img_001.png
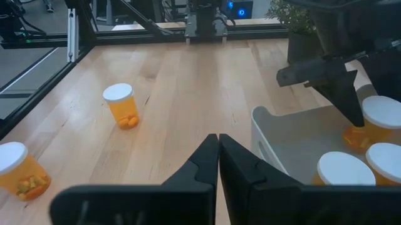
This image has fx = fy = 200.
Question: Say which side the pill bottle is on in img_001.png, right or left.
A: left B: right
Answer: A

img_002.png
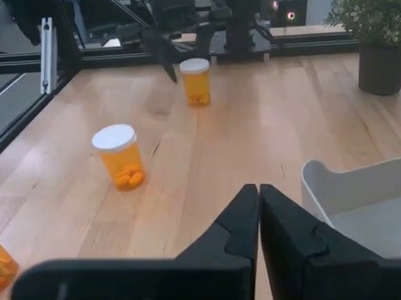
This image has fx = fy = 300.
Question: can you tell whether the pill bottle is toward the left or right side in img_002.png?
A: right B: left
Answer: B

